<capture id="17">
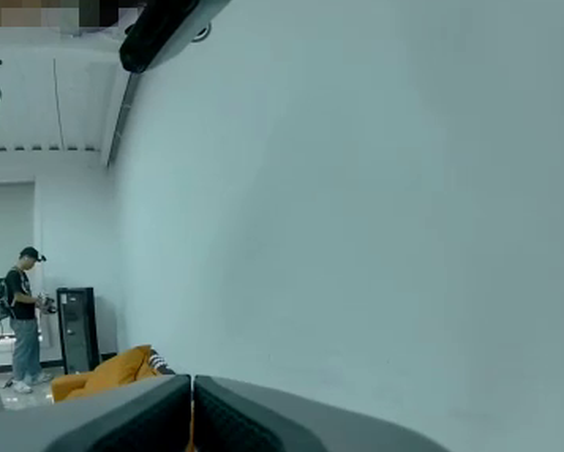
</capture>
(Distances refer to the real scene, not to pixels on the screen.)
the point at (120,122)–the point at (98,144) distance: 0.71 m
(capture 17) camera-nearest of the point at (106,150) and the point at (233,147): the point at (233,147)
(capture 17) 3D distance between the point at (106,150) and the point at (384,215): 2.82 m
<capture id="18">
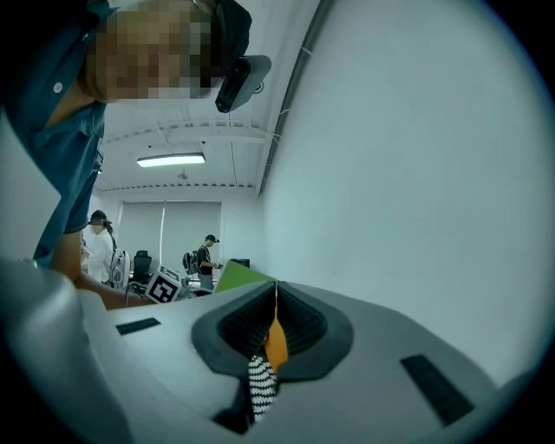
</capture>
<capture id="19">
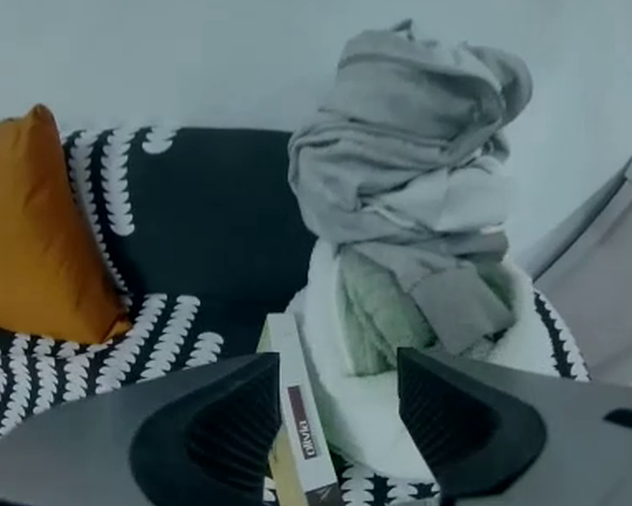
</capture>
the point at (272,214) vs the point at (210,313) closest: the point at (272,214)
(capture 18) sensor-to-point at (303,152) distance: 0.88 m
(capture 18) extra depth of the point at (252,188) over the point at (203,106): 2.13 m
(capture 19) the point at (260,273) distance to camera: 0.44 m
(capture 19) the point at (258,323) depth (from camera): 0.45 m
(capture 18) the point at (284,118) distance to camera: 1.31 m
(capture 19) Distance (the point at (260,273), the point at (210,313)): 0.12 m
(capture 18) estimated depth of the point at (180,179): 2.53 m
